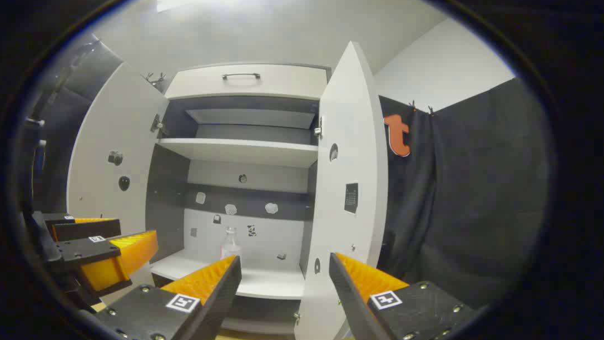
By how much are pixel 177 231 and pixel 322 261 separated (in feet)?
1.962

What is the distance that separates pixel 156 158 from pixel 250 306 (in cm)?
65.8

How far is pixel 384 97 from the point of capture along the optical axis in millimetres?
931

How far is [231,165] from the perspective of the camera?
68.0 cm

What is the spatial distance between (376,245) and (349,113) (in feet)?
0.719

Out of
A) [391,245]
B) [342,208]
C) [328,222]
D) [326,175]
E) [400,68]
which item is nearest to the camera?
[342,208]

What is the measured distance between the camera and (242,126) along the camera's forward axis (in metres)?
0.717

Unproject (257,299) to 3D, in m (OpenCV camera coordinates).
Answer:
(-0.139, 0.508, 0.446)

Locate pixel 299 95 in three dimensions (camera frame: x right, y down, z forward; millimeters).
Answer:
(-2, -243, 469)

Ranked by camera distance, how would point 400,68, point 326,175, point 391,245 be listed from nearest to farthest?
point 326,175, point 391,245, point 400,68

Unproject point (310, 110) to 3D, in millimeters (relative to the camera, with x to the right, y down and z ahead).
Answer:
(30, -219, 549)

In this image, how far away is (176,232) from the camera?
53.2 centimetres

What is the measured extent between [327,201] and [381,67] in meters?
2.140

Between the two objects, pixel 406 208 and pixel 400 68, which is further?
pixel 400 68

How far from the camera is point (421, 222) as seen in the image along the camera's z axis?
2.557 ft

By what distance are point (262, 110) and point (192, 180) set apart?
0.440 m

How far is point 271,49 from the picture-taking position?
137.1 cm

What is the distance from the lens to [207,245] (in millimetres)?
603

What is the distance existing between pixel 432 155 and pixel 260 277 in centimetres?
109.8

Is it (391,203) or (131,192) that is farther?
(391,203)

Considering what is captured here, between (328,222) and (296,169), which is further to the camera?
(296,169)

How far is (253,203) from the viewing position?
667 mm

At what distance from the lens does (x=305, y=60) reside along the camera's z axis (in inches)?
63.57
